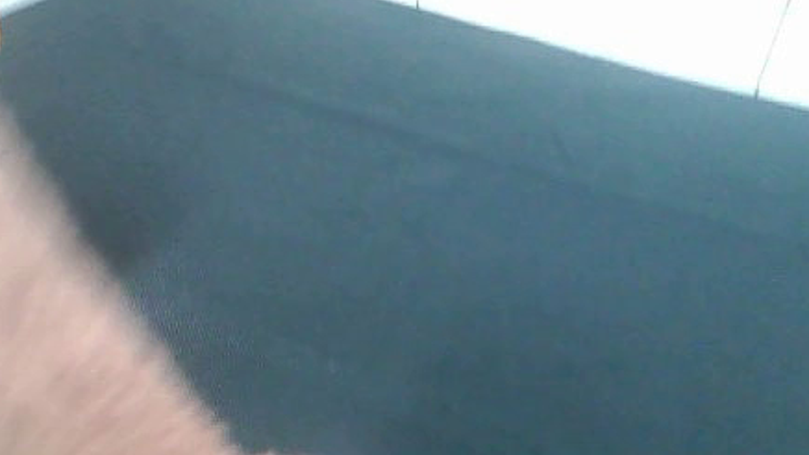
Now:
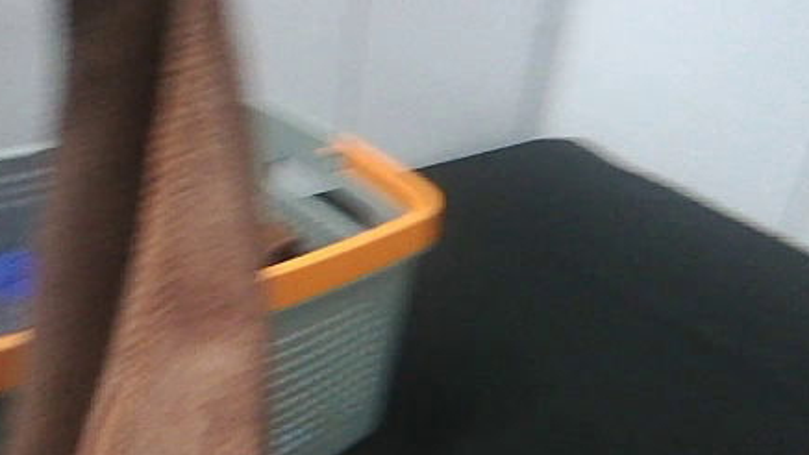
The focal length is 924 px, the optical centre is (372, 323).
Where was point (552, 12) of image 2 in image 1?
out of view
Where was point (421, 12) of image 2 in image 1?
out of view
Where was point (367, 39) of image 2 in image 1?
out of view
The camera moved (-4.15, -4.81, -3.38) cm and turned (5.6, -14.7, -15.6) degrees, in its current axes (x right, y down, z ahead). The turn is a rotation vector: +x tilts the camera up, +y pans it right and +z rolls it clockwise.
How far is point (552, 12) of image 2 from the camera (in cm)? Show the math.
In image 1: out of view, so can't triangulate
Depth by eye ≈ 106.0 cm
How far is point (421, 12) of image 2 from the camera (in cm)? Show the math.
In image 1: out of view, so can't triangulate
Depth by eye ≈ 99.3 cm
